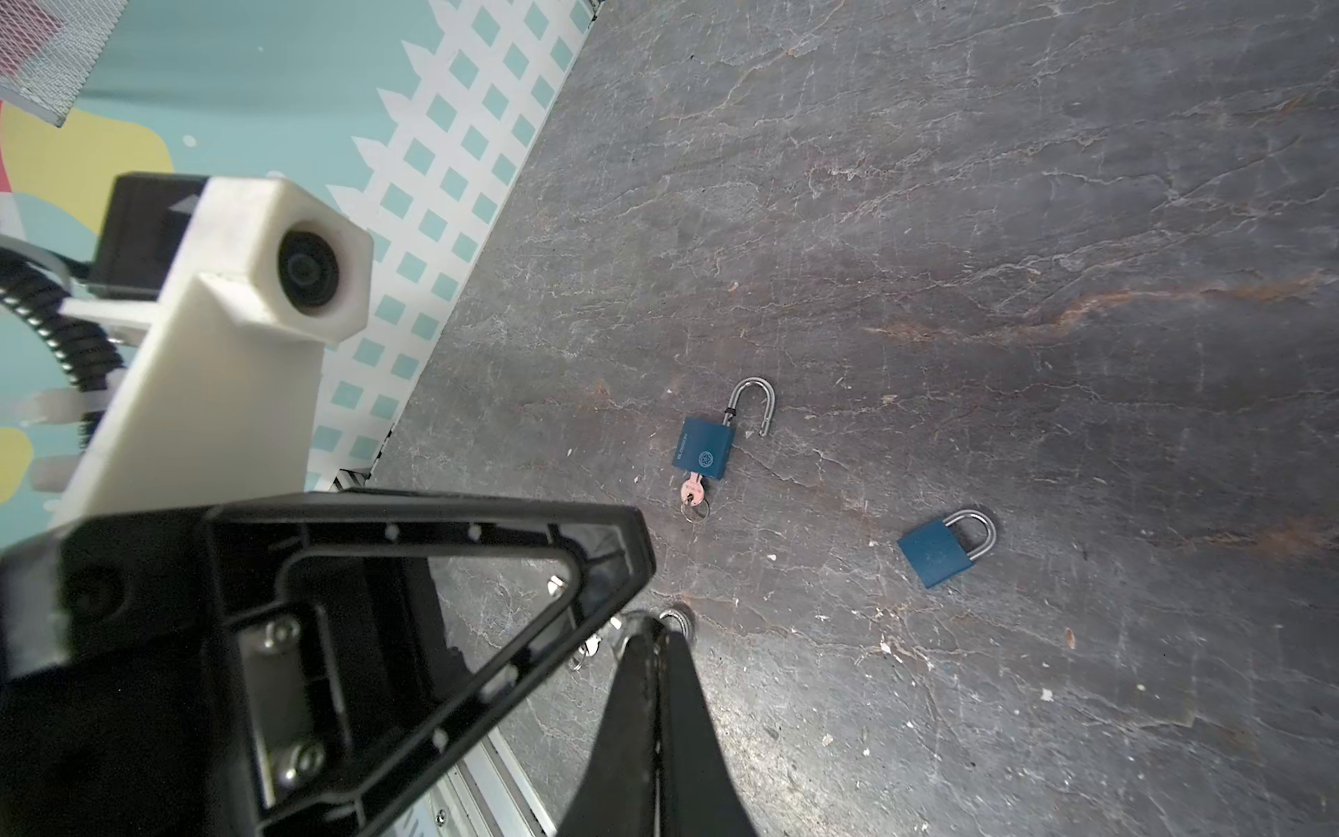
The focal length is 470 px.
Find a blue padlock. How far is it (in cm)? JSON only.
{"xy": [936, 556], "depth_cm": 23.2}
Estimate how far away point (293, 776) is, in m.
0.083
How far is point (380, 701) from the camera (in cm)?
9.6
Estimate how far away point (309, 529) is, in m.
0.091
